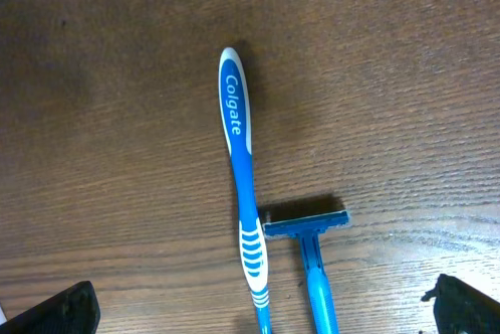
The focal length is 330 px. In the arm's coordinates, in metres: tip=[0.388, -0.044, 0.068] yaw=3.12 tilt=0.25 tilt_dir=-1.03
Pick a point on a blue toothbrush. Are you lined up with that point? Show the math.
Blue toothbrush: at (257, 273)
Spot straight below the gripper: (272, 223)
Error right in the picture ≈ -0.006 m
Error up in the picture ≈ -0.026 m
Picture right, in the arm's axes = (cos(yaw), sin(yaw)) = (cos(3.12), sin(3.12)) = (-1.000, 0.022)
Picture up, in the arm's axes = (-sin(yaw), cos(yaw)) = (-0.022, -1.000)
Move = error right · picture right + error up · picture up = -0.006 · (-1.000, 0.022) + (-0.026) · (-0.022, -1.000) = (0.007, 0.026) m
Target = tip + move = (0.388, -0.044) + (0.007, 0.026) = (0.395, -0.018) m
Distance to move = √(0.007² + 0.026²) = 0.027 m
Lined up (within 0.02 m)? 0.027 ≥ 0.02, so no
